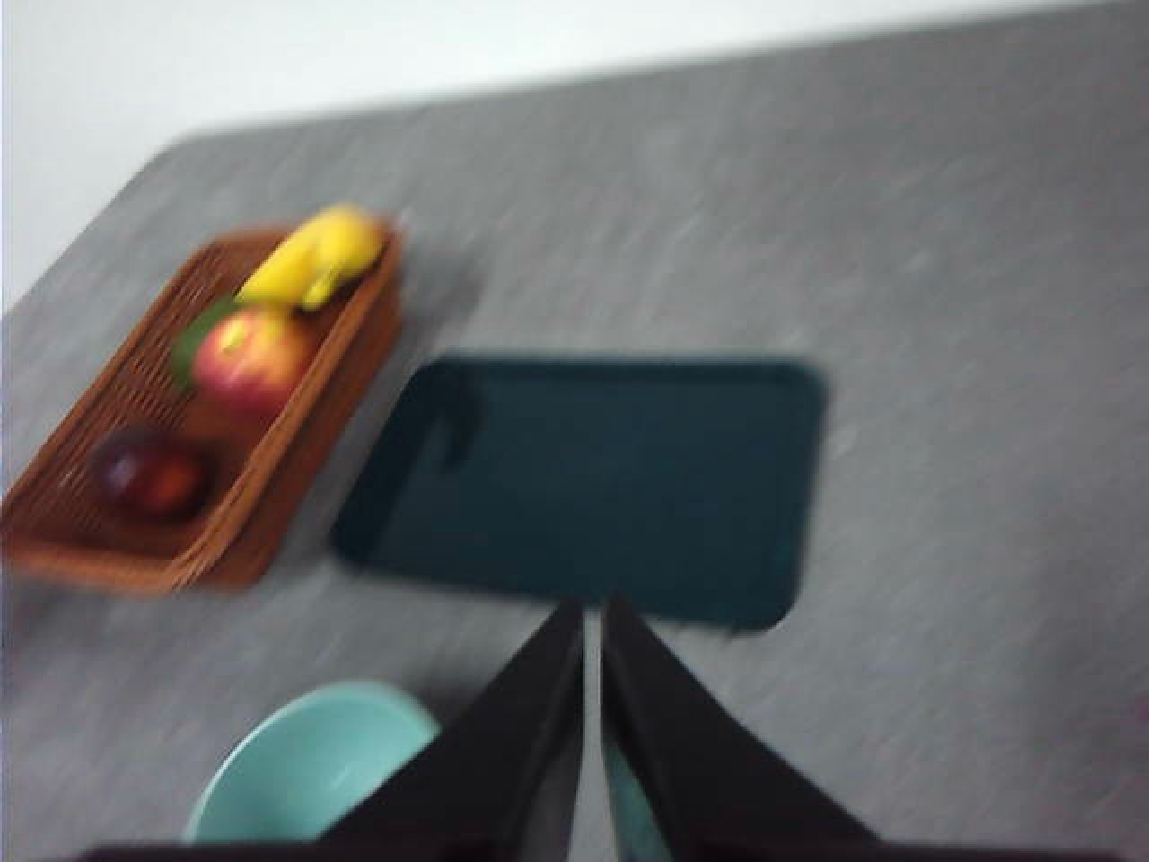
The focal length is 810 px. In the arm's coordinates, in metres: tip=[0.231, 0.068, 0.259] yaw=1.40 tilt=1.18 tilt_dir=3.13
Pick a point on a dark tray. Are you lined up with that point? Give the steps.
Dark tray: pixel (593, 485)
Where the gripper would land, going straight down: below the image
Offset right in the image ≈ -0.076 m
Offset up in the image ≈ 0.221 m
Image right, in the arm's axes = (cos(yaw), sin(yaw)) = (cos(1.40), sin(1.40)) = (0.170, 0.985)
Image up, in the arm's axes = (-sin(yaw), cos(yaw)) = (-0.985, 0.170)
Move = offset right × image right + offset up × image up = -0.076 × (0.170, 0.985) + 0.221 × (-0.985, 0.170) = (-0.231, -0.037) m
New position = tip + move = (0.231, 0.068) + (-0.231, -0.037) = (0.000, 0.031) m
Length of the move = √((-0.231)² + (-0.037)²) = 0.234 m
Lined up (within 0.02 m)? 0.234 ≥ 0.02, so no
